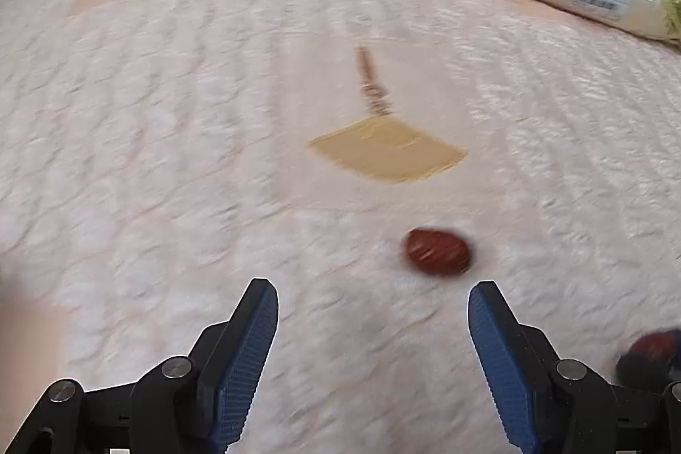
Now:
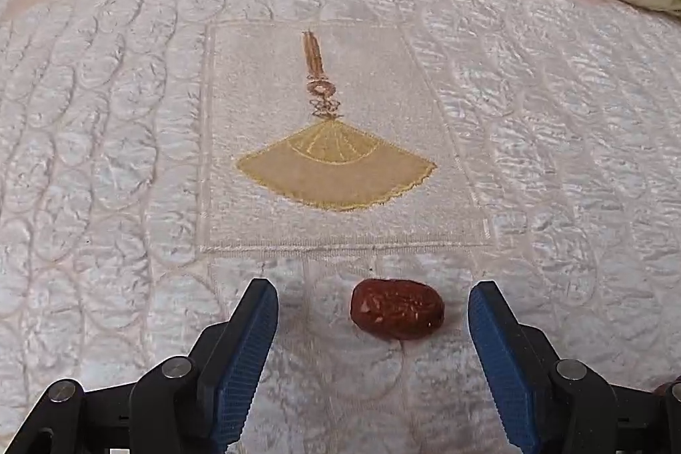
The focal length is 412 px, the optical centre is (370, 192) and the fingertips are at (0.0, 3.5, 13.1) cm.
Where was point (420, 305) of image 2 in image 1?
[456, 246]
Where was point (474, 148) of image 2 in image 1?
[494, 143]
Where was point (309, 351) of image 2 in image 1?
[368, 282]
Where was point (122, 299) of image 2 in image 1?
[212, 241]
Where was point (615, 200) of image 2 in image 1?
[608, 190]
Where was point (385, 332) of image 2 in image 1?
[430, 267]
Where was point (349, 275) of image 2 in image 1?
[401, 228]
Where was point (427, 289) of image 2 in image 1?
[461, 239]
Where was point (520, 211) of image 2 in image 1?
[529, 192]
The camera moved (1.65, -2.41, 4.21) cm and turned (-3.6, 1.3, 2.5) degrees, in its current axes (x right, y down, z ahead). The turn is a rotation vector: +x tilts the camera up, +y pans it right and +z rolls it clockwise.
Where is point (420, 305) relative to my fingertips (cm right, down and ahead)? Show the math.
In image 1: (456, 246)
Lens distortion: small
With the camera's turn undone = (456, 246) rotated by (3.6, -1.3, -2.5) degrees = (447, 216)
Disparity in y = 216 - 305 = -89 px
Pixels from centre = 216 - 192 = 24 px
Depth = (focal length * move down - pixels from centre * move ahead) / disparity = (412 * (-2.41) - 24 * 4.21) / (-89) = (-992.92 - 101.04) / (-89) = -1093.96 / (-89) = 12.3 cm
Right of the camera = (x - centre x) * depth / focal length = (420 - 370) * 12.3 / 412 = 1.5 cm
Down from the camera = (y - centre y) * depth / focal length = (305 - 192) * 12.3 / 412 = 3.4 cm
From the fingertips = (right, down, depth) - fingertips = (1.5, 3.4, 12.3) - (0.0, 3.5, 13.1) = (1.5, -0.1, -0.8) cm
Between the fingers? yes
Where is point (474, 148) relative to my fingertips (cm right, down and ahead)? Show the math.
In image 1: (494, 143)
Lens distortion: small
With the camera's turn undone = (494, 143) rotated by (3.6, -1.3, -2.5) degrees = (482, 112)
Disparity in y = 112 - 148 = -36 px
Pixels from centre = 112 - 192 = -80 px
Depth = (focal length * move down - pixels from centre * move ahead) / disparity = (412 * (-2.41) - (-80) * 4.21) / (-36) = (-992.92 - (-336.8)) / (-36) = -656.12 / (-36) = 18.2 cm
Right of the camera = (x - centre x) * depth / focal length = (474 - 370) * 18.2 / 412 = 4.6 cm
Down from the camera = (y - centre y) * depth / focal length = (148 - 192) * 18.2 / 412 = -1.9 cm
From the fingertips = (right, down, depth) - fingertips = (4.6, -1.9, 18.2) - (0.0, 3.5, 13.1) = (4.6, -5.4, 5.1) cm
Between the fingers? no
